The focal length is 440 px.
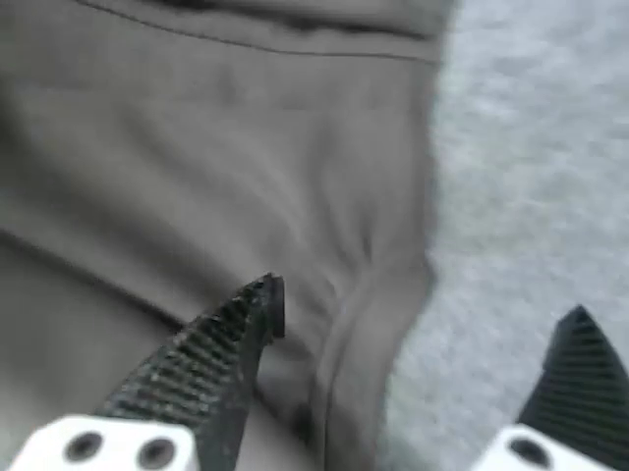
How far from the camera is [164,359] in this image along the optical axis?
0.313 feet

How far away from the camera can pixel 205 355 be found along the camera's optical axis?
0.320 feet

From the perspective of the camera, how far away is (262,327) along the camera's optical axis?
12.0cm

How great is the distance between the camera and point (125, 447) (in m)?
0.07

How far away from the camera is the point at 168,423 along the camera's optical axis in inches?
3.16

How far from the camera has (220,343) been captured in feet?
0.34

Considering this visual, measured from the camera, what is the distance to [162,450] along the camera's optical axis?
0.07 meters

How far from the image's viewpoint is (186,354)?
9.8 cm

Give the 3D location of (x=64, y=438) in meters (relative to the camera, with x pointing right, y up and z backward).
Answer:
(-0.042, -0.033, -0.072)

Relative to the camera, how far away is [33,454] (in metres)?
0.07

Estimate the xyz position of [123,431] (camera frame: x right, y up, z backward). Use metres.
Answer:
(-0.033, -0.032, -0.074)
